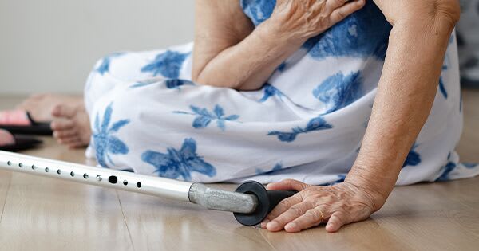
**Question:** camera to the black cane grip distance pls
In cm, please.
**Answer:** 150 cm

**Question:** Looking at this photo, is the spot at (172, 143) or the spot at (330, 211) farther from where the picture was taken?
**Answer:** the spot at (172, 143)

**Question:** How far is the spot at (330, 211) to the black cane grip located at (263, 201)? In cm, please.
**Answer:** 9 cm

